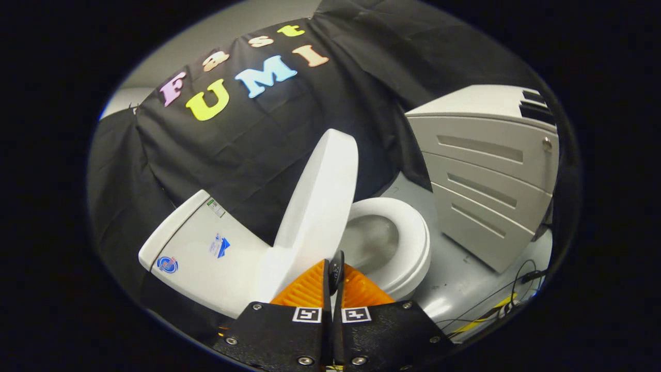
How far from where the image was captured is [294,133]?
876 millimetres

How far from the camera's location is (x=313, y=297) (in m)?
0.086

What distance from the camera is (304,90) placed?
82.9 cm

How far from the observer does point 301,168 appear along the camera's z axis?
92.8 cm

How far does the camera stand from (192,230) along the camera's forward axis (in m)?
0.259

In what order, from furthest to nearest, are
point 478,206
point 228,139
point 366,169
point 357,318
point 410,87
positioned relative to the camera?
point 366,169 > point 228,139 > point 410,87 > point 478,206 > point 357,318

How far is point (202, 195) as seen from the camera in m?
0.358

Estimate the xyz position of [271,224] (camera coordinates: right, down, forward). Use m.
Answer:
(-0.381, 0.214, 0.944)

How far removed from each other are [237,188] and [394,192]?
870 mm

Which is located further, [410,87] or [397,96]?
[397,96]

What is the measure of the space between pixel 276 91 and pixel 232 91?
313 millimetres

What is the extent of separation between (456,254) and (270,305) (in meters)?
0.552

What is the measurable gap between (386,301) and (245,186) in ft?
3.153

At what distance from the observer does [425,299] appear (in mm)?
329

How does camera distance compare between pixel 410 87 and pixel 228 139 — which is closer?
pixel 410 87

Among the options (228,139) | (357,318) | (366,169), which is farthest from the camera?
(366,169)

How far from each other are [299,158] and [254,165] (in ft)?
0.852

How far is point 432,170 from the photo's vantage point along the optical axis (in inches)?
14.97

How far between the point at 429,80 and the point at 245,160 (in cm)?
111.1

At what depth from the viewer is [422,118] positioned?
0.280 m

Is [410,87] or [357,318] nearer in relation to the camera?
[357,318]

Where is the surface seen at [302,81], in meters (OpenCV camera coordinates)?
(-0.199, -0.783, 0.812)

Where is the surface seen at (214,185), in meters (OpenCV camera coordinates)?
(-0.710, -0.053, 0.809)
